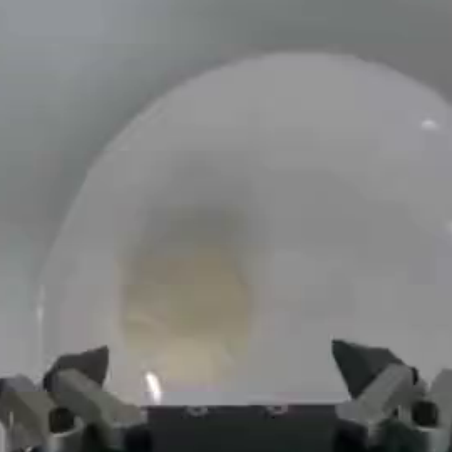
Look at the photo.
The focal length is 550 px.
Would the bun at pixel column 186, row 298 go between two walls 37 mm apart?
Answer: No.
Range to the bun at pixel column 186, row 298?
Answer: Somewhere near 0.324 m.
